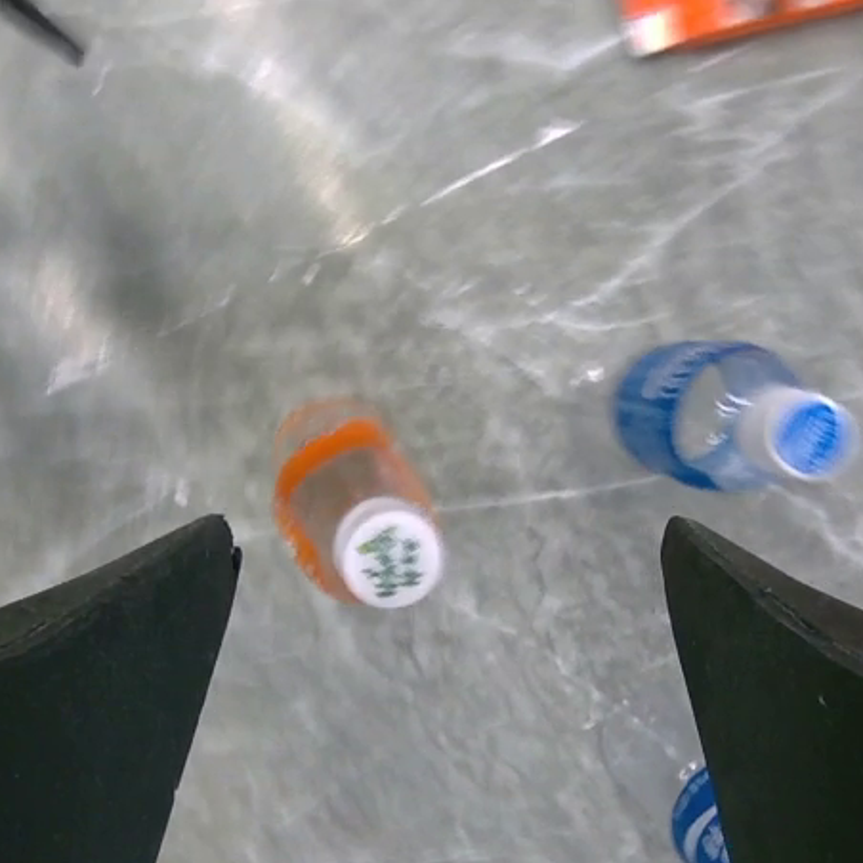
### From the viewpoint of someone looking back toward the camera, is the orange bottle at [333, 455] right of the whitish bottle cap at [799, 436]?
Options: yes | no
yes

### To swap the places of the blue-labelled bottle at [718, 417] and the orange bottle at [333, 455], which way in the image must the orange bottle at [333, 455] move, right or left?
Options: right | left
right

### If x were measured rightward from the left edge, which of the whitish bottle cap at [799, 436] and the image centre would have the higher x, the centre or the object?
Options: the object | the centre
the object

